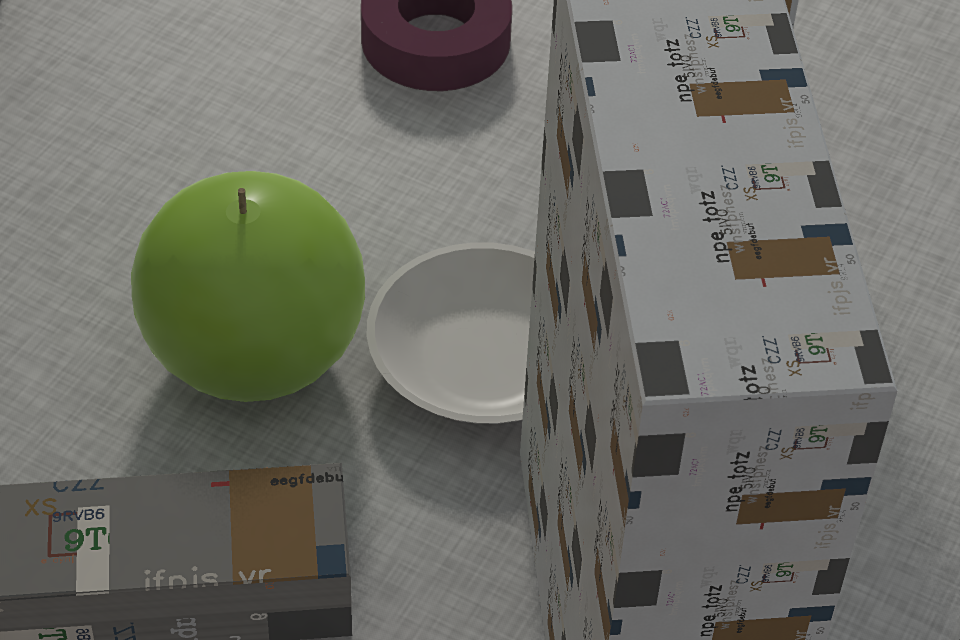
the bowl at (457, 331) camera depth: 0.786 metres
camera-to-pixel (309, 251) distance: 0.722 metres
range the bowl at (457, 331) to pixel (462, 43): 0.142 metres
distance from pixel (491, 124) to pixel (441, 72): 0.030 metres
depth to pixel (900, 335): 0.797 metres
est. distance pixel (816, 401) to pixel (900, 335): 0.322 metres
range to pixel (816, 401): 0.485 metres
